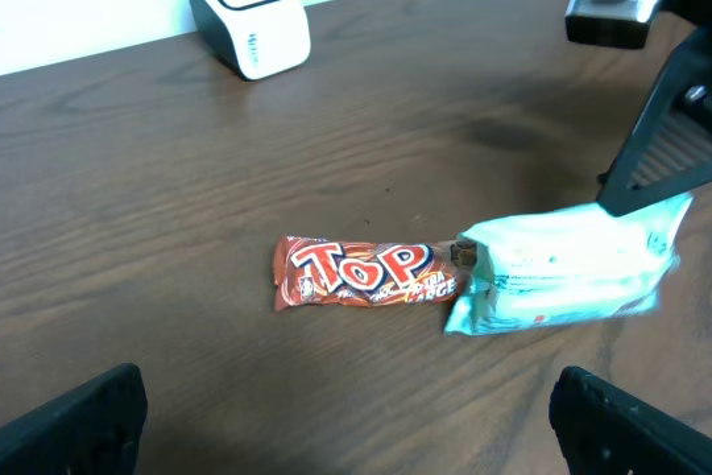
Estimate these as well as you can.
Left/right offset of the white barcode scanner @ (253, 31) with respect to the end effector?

It comes to 3.5 in to the left.

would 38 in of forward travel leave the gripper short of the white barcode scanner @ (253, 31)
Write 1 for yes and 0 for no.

0

